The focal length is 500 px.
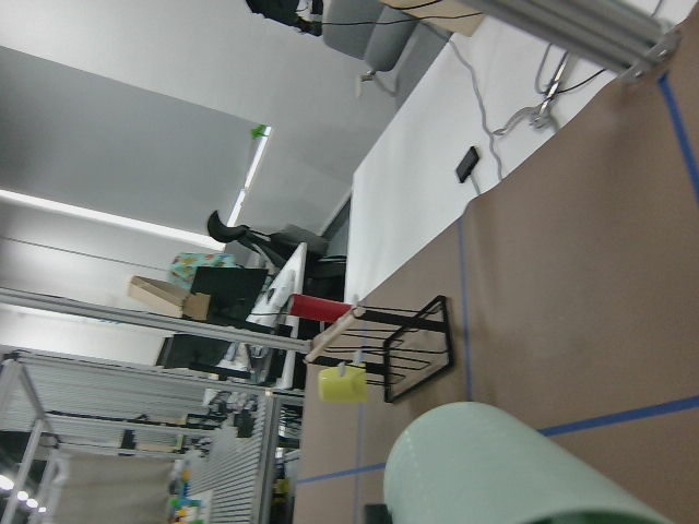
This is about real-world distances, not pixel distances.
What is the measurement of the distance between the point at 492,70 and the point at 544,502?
97.2 centimetres

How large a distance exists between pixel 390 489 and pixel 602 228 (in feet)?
1.683

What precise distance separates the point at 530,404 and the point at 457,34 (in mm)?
844

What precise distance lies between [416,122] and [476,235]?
532mm

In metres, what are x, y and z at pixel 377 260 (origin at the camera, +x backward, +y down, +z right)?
(-1.266, 0.001, 0.069)

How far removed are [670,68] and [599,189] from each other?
143 mm

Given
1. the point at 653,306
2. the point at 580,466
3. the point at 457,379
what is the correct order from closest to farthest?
1. the point at 580,466
2. the point at 653,306
3. the point at 457,379

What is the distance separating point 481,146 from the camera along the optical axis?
95.4 centimetres

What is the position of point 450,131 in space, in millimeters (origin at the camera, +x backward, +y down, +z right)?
(-1070, -273, 214)

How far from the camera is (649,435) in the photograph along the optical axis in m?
0.475

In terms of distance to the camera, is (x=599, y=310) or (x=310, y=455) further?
(x=310, y=455)

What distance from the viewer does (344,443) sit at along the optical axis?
3.398 ft

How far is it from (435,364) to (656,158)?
43.6cm

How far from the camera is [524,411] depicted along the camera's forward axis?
2.038 ft

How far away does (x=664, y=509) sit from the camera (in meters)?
0.447

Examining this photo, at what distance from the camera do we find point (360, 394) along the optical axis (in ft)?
2.951

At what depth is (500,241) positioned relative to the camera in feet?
2.407

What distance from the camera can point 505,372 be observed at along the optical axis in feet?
2.181

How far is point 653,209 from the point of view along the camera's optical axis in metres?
0.521

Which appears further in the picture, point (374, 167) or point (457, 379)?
point (374, 167)

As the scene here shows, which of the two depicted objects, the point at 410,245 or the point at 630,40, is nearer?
the point at 630,40

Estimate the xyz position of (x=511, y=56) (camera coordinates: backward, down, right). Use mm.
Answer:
(-911, -370, 293)

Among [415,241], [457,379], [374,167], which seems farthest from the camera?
[374,167]
